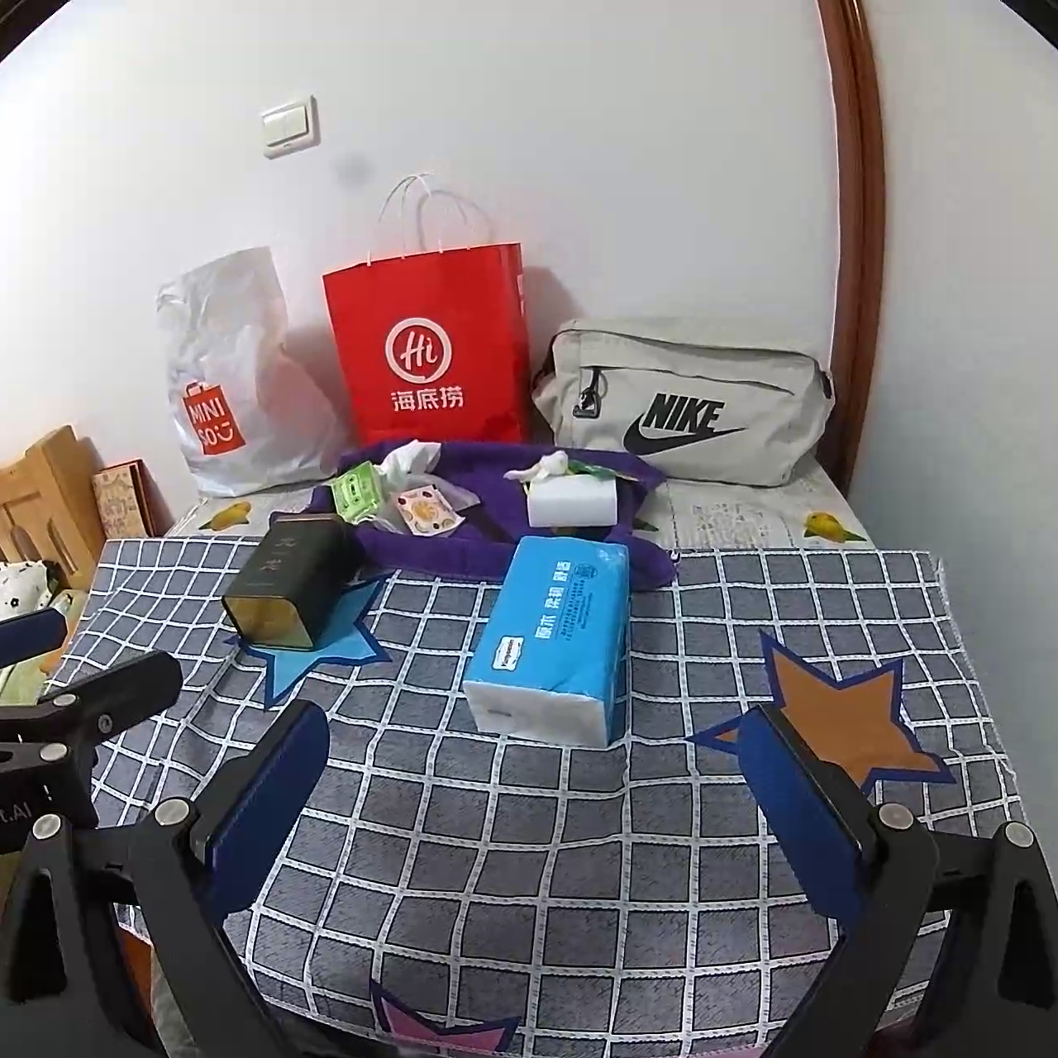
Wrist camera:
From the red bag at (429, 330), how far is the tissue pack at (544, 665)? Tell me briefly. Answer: 44.0cm or so.
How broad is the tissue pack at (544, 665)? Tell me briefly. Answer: Close to 9.2cm.
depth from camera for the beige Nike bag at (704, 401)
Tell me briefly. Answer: I'd estimate 54.2cm.
